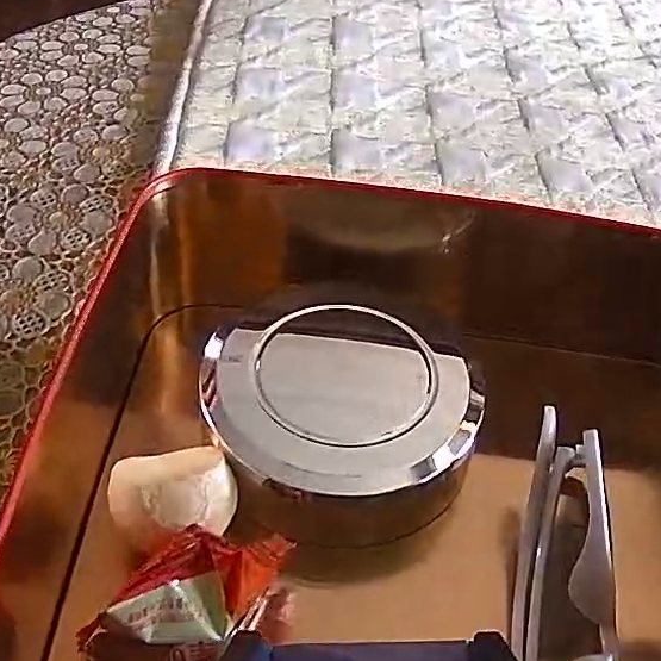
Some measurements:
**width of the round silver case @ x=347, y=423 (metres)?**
0.069 metres

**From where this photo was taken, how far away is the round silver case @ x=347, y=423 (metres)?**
0.225 metres

